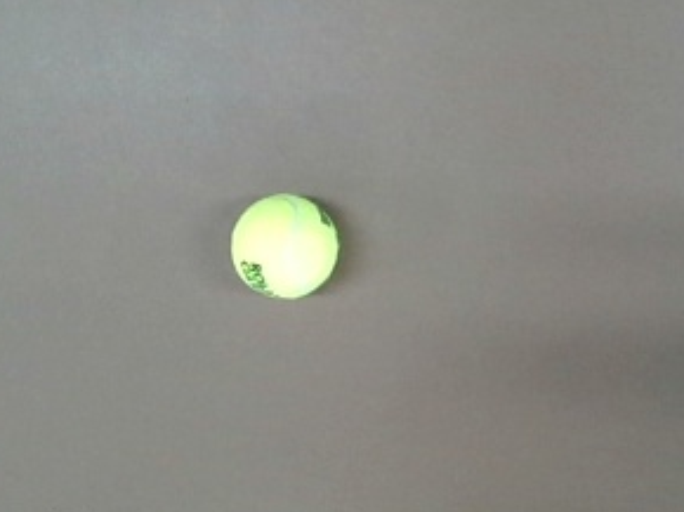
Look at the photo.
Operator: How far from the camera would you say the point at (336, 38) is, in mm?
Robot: 616
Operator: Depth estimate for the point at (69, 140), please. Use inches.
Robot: 25.4
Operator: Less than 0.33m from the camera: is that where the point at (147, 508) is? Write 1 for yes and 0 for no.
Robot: 0
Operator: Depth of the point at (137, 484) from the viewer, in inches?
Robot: 26.6
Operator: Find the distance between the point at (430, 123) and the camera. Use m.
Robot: 0.617
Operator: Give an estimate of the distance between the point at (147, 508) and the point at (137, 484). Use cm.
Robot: 1.9
